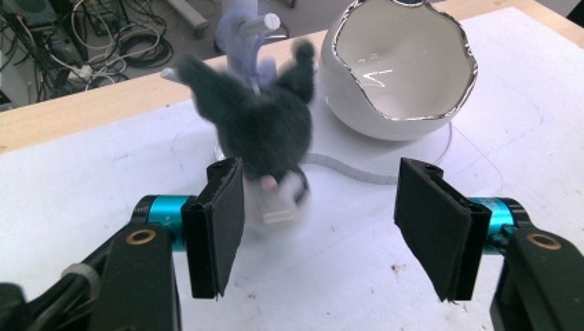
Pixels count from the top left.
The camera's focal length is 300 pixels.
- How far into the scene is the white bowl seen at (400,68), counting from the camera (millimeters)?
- about 307 mm
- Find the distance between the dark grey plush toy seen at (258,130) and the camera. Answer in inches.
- about 7 in
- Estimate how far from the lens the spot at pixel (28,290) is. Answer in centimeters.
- about 21 cm
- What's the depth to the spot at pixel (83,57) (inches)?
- about 48 in
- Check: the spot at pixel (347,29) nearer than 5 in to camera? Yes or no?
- no
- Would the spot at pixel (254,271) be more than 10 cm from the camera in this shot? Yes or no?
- yes
